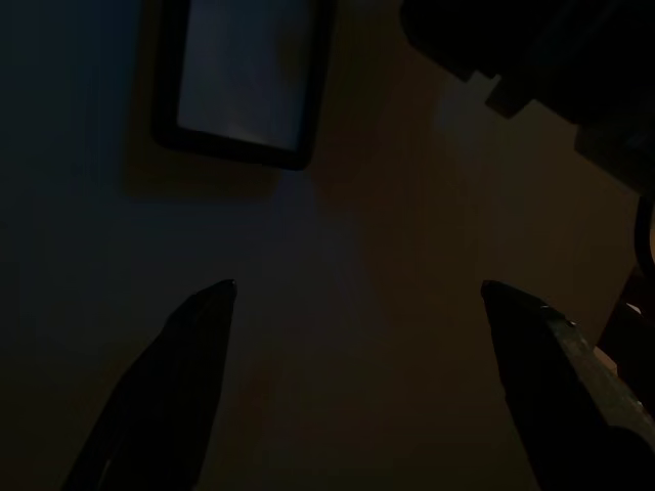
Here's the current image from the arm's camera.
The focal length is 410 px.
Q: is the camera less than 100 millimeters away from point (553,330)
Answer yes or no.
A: Yes.
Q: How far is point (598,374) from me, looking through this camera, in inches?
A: About 2.7 inches.
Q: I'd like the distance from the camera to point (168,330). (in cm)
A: About 8.3 centimeters.
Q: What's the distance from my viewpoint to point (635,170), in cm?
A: About 12.7 centimeters.
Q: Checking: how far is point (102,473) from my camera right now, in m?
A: About 0.060 meters.
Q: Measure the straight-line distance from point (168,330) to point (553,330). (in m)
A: About 0.075 meters.
